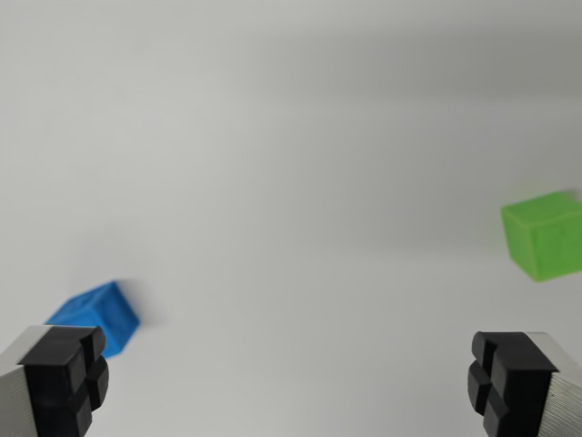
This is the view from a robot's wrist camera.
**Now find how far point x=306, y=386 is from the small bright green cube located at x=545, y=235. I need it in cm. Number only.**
27.7

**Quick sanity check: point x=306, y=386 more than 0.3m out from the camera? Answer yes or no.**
Yes

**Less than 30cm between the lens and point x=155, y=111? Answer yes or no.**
No

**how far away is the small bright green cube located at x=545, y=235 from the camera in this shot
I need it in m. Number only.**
0.380

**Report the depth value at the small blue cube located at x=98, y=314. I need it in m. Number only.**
0.408

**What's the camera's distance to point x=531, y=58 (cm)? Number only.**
38.6

